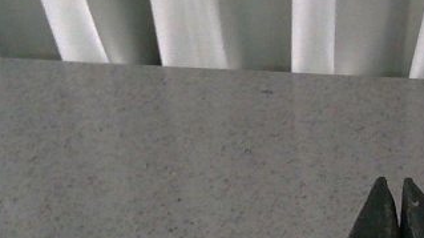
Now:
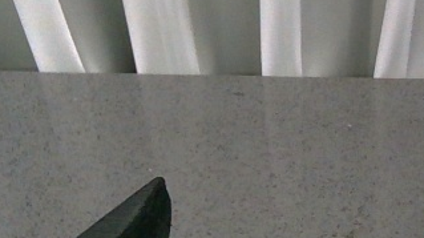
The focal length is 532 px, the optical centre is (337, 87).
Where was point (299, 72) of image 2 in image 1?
[331, 69]
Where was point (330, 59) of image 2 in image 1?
[364, 56]
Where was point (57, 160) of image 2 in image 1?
[78, 159]
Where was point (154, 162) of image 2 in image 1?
[178, 165]
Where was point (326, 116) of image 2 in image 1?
[359, 119]
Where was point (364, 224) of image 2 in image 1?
out of view
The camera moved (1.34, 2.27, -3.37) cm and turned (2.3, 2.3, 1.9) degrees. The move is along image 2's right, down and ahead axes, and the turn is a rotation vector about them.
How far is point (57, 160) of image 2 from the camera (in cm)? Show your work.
Match in image 1: (78, 159)
Lens distortion: small
Without the rotation = (78, 159) rotated by (-2.3, -2.3, -1.9) degrees = (52, 192)
Shift in y = 192 - 160 = 32 px
Pixels from centre = 192 - 87 = 105 px
Depth = (focal length * move down - pixels from centre * move ahead) / shift = (532 * 2.27 - 105 * (-3.37)) / 32 = (1207.64 - (-353.85)) / 32 = 1561.49 / 32 = 48.8 cm
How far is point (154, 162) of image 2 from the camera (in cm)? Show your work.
Match in image 1: (178, 165)
Lens distortion: small
Without the rotation = (178, 165) rotated by (-2.3, -2.3, -1.9) degrees = (156, 194)
Shift in y = 194 - 162 = 32 px
Pixels from centre = 194 - 87 = 107 px
Depth = (focal length * move down - pixels from centre * move ahead) / shift = (532 * 2.27 - 107 * (-3.37)) / 32 = (1207.64 - (-360.59)) / 32 = 1568.23 / 32 = 49.0 cm
